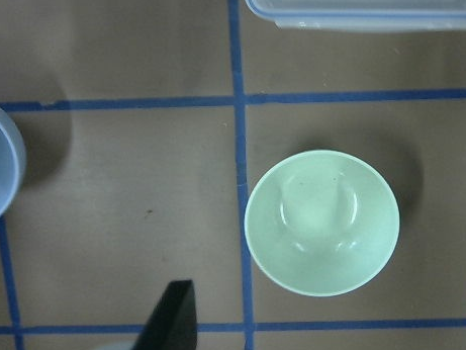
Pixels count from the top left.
**Question:** Measure how far the green bowl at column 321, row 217 is from the gripper's fingertips.
**Answer:** 30.5 cm

